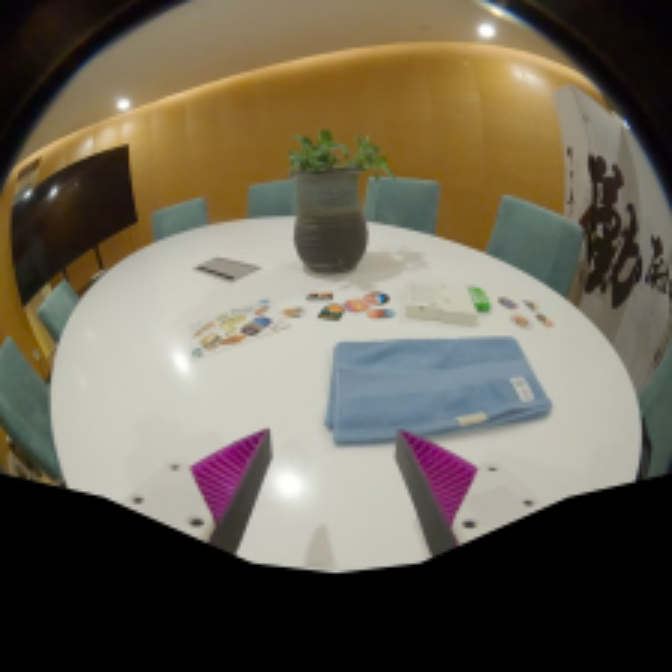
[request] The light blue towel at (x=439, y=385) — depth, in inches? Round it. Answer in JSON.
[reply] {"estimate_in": 14}
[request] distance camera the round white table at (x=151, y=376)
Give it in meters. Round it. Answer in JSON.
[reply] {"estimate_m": 0.41}
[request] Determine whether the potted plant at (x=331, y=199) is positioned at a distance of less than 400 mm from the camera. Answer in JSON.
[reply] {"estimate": false}
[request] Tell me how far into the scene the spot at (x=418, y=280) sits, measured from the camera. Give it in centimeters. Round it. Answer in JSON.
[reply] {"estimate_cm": 66}
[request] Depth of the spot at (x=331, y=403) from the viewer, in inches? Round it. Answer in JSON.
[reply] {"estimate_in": 14}
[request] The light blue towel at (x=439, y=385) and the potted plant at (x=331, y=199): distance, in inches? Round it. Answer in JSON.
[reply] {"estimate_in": 19}
